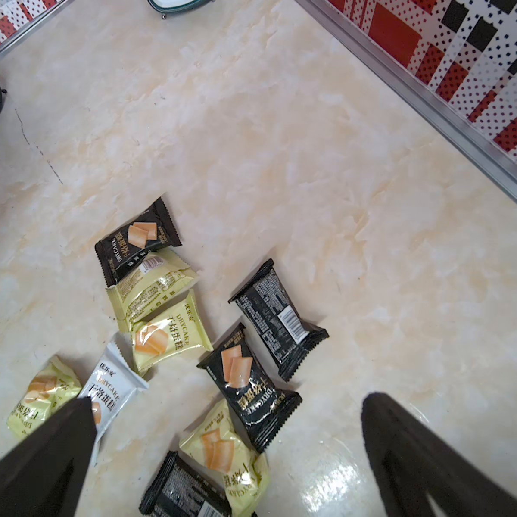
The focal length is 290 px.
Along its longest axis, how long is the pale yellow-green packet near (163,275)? Roughly 7.8 centimeters.
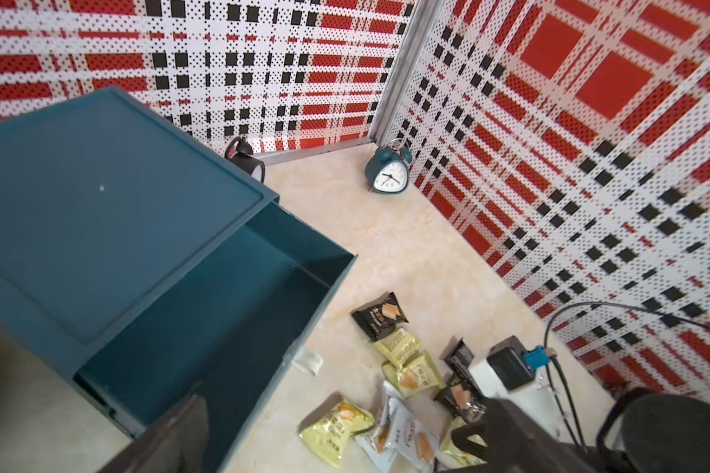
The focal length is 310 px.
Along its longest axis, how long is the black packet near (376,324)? Roughly 7.1 centimeters.
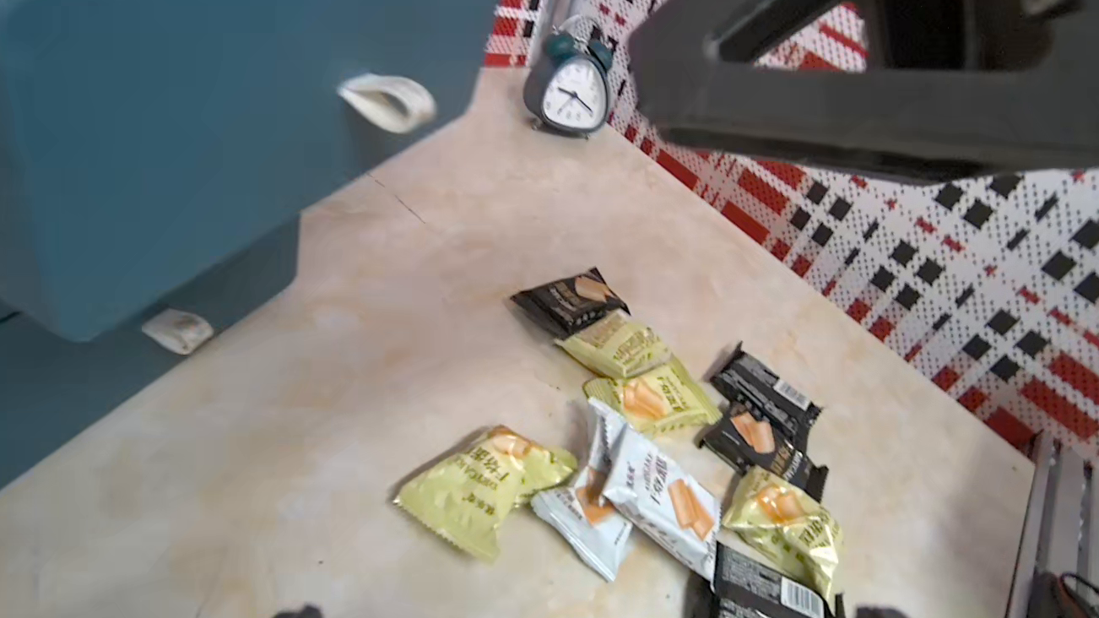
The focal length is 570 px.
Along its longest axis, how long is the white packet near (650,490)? Roughly 7.2 centimeters.
